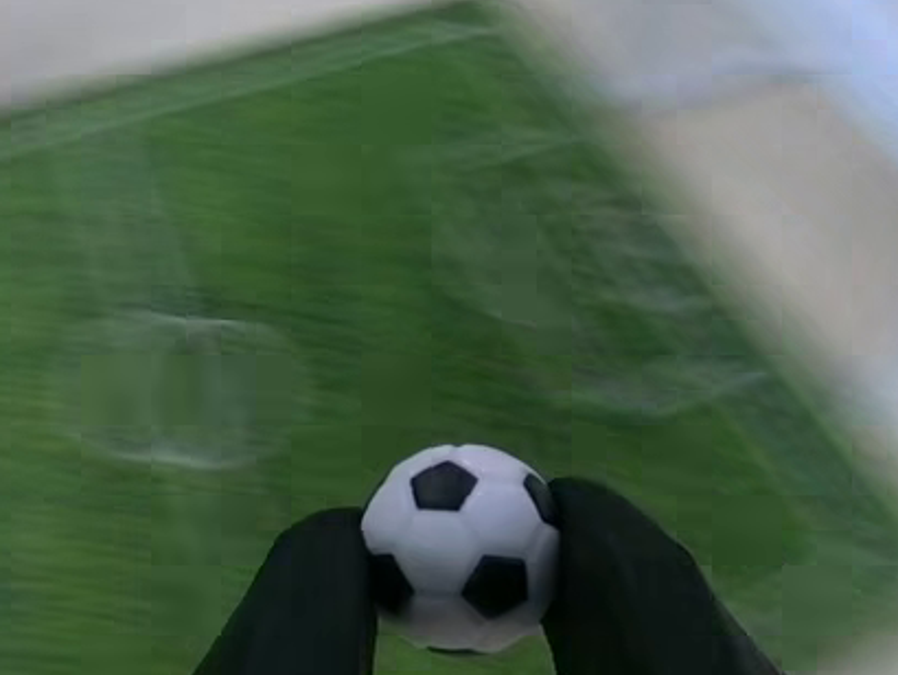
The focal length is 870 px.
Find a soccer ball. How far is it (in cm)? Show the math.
Position in the image: (463, 548)
Opposite edges: (459, 445), (459, 651)
Apparent span = 651 - 445 = 206 px
True span ≈ 2.2 cm
Distance from the camera = focal length * true span / apparent span = 870 * 2.2 / 206 = 9.3 cm
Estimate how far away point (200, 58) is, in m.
0.235
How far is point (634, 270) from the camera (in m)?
0.194
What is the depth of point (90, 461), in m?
0.172
